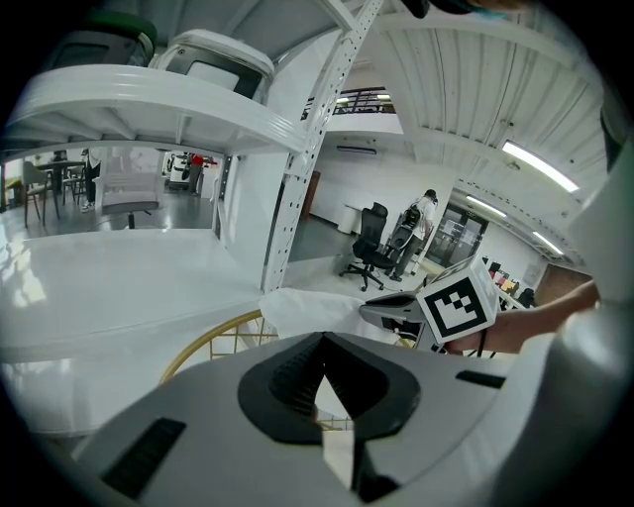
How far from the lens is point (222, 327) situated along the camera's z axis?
0.596 ft

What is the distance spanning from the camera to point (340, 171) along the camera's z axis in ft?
13.64

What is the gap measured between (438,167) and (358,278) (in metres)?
3.35

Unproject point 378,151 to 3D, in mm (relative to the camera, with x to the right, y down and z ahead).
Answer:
(1607, -2873, 3423)

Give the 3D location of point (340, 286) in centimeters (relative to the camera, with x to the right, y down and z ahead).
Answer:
(25.4, 37.2, 181.4)

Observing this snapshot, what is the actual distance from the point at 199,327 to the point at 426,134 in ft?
11.87

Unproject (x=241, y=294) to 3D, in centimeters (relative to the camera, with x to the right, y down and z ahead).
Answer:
(-21.6, 10.5, 38.0)

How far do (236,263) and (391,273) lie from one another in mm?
2961

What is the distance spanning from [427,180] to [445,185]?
440mm

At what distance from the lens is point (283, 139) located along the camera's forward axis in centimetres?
23.2

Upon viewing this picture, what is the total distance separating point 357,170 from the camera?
3870mm

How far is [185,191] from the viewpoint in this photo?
3.04 m

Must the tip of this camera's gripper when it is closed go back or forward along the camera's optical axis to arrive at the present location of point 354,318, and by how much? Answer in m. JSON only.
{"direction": "forward", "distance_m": 0.138}

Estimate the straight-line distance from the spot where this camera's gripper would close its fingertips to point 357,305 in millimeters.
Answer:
161

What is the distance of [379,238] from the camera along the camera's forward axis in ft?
7.14

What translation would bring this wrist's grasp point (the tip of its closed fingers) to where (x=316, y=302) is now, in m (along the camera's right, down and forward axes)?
(-0.013, 0.021, 0.125)

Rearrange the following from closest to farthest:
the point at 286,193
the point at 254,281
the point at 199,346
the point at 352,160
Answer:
the point at 199,346 < the point at 286,193 < the point at 254,281 < the point at 352,160

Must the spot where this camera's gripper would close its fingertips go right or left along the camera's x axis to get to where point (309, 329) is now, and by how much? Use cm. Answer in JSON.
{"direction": "left", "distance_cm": 2.3}

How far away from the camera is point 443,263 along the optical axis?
14.620ft

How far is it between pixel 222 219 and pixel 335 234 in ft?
9.21

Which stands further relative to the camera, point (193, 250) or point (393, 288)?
point (393, 288)

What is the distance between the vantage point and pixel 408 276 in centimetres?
309.5

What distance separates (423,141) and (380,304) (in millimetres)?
3566

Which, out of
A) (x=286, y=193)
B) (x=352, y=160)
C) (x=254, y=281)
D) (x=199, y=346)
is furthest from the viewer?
(x=352, y=160)

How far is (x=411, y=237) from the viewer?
8.201 feet

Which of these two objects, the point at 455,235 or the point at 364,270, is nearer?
the point at 364,270
